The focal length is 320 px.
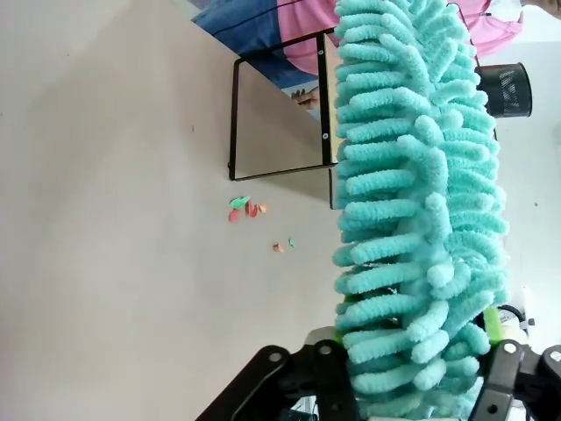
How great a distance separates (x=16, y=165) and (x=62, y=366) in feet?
0.679

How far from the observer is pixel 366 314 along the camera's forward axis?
101mm

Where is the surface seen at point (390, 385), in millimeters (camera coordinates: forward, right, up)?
(92, 34, -52)

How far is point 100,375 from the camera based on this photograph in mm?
293

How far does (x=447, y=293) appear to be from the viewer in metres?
0.094

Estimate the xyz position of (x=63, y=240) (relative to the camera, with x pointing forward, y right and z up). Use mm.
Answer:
(277, -236, -15)

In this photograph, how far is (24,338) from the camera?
0.210 metres

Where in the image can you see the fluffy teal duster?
(412, 202)

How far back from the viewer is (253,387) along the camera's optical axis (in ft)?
0.281

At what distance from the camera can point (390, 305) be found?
10.0cm

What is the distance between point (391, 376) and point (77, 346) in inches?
12.90

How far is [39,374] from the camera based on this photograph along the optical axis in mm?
216

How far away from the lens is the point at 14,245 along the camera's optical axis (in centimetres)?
21.5
